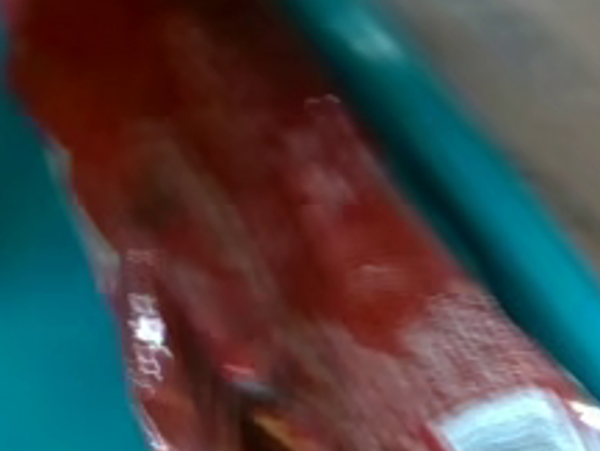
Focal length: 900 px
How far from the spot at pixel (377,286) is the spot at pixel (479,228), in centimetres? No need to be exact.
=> 2
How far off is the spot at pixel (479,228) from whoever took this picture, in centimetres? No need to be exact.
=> 13
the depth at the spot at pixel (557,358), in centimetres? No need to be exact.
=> 14
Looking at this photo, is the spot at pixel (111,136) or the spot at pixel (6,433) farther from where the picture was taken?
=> spot at pixel (6,433)
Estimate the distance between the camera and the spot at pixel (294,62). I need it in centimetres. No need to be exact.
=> 11
